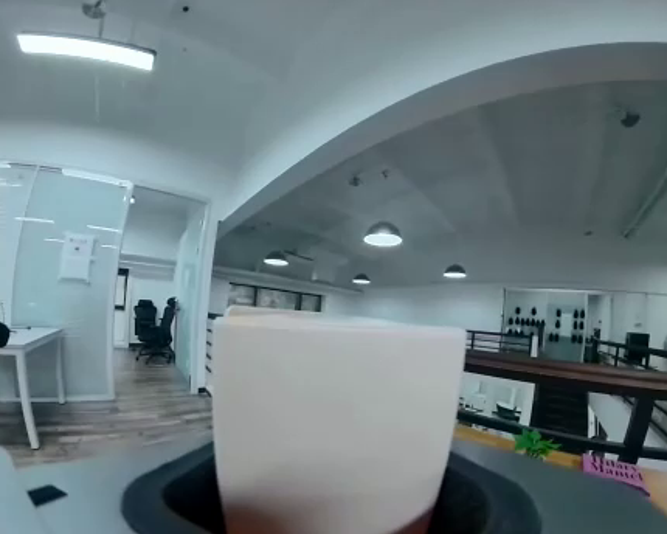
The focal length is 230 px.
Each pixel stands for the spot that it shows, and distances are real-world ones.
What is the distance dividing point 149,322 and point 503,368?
18.482 ft

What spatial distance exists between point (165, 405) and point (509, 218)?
22.158 feet

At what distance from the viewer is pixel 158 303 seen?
444.8cm

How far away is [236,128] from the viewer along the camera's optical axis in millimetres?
2854

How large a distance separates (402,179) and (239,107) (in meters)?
2.681

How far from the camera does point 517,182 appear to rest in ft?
11.274

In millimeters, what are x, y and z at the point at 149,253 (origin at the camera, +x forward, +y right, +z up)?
(4141, -3754, 418)

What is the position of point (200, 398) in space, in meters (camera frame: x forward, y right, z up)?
(2.159, -1.522, -1.431)

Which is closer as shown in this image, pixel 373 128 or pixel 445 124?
pixel 373 128

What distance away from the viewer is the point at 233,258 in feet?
17.935

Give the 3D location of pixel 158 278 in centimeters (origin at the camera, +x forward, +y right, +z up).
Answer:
(450.8, -386.0, -11.6)

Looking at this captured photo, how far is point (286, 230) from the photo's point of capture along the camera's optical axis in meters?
6.262

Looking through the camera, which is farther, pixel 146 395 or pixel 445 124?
pixel 445 124

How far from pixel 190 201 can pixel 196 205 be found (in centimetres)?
25.6

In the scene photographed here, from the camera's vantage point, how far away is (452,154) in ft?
10.523

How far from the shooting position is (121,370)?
2568 millimetres

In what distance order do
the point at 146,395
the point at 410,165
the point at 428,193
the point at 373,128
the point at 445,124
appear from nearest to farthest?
the point at 373,128 → the point at 146,395 → the point at 445,124 → the point at 410,165 → the point at 428,193

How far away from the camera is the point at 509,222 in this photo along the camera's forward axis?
4.748m

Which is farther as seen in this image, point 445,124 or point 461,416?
point 445,124

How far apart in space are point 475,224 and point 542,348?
13.612 ft

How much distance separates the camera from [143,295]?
13.921ft

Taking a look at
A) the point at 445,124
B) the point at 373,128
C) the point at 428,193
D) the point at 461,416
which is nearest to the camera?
the point at 461,416

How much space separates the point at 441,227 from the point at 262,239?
14.483 feet
